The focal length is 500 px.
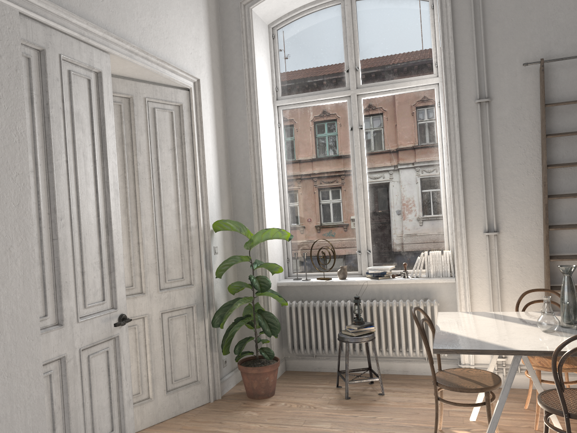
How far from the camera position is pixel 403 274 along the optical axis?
16.3 feet

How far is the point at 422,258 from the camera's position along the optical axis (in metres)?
4.84

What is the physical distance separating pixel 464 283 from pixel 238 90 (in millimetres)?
2883

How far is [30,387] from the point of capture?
263cm

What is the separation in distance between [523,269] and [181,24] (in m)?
3.66

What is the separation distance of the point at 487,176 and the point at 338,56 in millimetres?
2026

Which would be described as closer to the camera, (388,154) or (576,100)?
(576,100)

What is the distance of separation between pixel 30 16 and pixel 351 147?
3260 mm

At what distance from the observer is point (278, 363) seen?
4536 millimetres

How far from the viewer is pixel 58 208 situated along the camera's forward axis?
115 inches

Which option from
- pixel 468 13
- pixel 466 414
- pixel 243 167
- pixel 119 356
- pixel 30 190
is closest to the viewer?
pixel 30 190

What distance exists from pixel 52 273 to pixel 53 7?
1.54m

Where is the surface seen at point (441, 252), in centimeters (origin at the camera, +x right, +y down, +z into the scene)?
(153, 32, 501)

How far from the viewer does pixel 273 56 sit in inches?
216

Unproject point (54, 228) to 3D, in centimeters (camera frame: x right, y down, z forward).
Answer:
(-135, 5, 289)

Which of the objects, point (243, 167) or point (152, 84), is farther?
point (243, 167)

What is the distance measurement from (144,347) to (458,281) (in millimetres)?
2766

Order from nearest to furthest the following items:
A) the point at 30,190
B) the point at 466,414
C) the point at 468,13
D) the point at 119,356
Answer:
the point at 30,190
the point at 119,356
the point at 466,414
the point at 468,13

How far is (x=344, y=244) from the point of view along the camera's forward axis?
5.32 meters

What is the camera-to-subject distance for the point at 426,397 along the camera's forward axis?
427 centimetres

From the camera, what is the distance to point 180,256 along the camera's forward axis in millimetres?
4341

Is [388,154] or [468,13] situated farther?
[388,154]

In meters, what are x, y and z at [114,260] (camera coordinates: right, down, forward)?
(-1.17, 0.26, 3.36)
